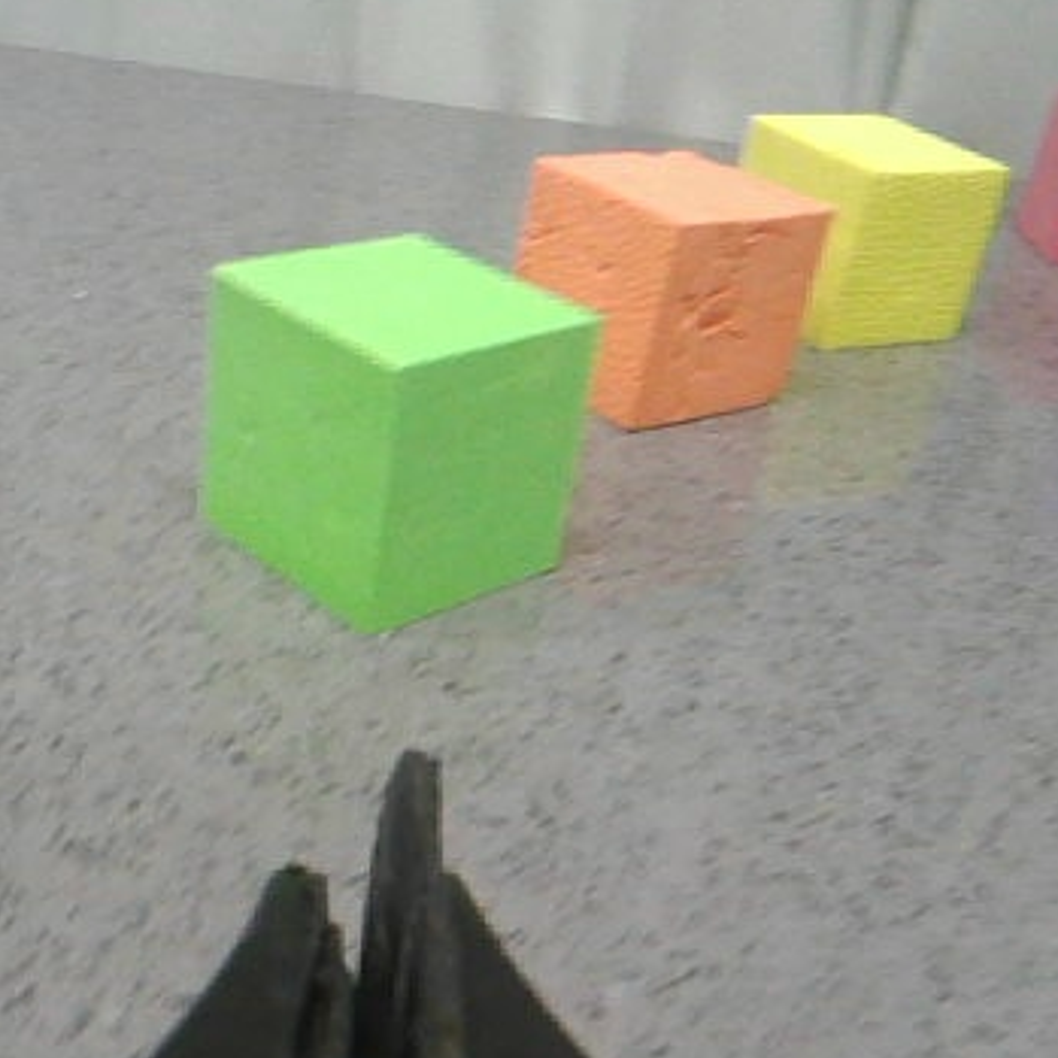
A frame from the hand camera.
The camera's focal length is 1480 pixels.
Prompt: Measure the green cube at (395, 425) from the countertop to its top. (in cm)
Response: 6.1 centimetres

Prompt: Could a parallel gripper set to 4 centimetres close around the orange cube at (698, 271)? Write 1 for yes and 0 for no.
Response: 0

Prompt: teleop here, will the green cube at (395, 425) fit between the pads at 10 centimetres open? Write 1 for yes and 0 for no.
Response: 1

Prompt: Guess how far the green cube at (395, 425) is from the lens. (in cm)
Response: 28.8 centimetres

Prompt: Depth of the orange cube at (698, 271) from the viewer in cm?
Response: 40.1 centimetres

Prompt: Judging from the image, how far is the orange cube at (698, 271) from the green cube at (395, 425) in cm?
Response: 15.2 centimetres

